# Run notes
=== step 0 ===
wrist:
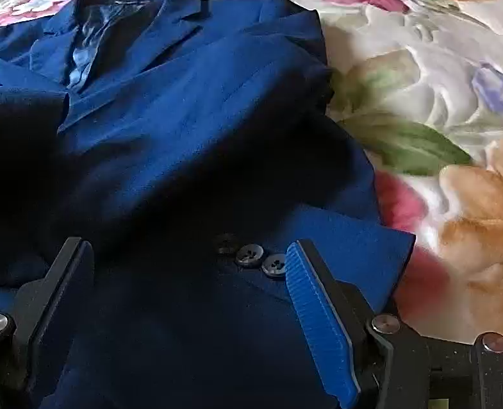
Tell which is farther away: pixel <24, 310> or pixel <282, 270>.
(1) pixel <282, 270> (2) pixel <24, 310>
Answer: 1
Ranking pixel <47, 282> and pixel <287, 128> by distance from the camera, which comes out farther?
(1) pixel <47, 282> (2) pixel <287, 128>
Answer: 2
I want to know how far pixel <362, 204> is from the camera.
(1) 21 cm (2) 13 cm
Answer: 1
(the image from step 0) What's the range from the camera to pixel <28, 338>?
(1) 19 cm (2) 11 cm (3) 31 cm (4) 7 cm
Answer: 4
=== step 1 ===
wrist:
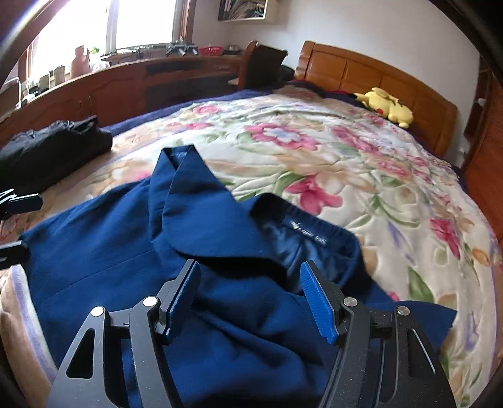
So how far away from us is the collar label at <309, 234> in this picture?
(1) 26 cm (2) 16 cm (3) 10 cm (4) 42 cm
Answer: 1
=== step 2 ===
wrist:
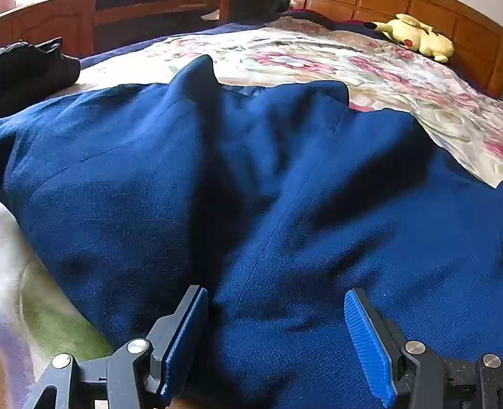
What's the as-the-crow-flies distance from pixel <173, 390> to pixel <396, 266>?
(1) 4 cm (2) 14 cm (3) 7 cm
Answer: 2
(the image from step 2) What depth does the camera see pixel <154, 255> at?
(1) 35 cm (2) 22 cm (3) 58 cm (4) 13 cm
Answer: 4
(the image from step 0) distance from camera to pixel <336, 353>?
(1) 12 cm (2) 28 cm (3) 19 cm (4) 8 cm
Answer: 4
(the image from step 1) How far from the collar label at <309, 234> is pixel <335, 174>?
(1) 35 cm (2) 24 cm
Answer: 2
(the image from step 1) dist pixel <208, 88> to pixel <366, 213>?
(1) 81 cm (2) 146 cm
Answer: 2
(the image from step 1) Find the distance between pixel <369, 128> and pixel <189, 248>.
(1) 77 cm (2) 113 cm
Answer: 2
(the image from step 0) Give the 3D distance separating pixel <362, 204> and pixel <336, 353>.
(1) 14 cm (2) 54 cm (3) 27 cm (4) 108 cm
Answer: 1
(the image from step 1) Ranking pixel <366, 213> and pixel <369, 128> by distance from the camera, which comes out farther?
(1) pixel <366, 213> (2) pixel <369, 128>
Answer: 2
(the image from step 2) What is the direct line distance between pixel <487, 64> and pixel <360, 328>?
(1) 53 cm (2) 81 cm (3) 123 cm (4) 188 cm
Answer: 4
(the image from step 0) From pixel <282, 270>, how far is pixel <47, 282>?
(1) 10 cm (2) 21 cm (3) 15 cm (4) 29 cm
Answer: 1
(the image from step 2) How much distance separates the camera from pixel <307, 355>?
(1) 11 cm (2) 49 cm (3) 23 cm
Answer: 1
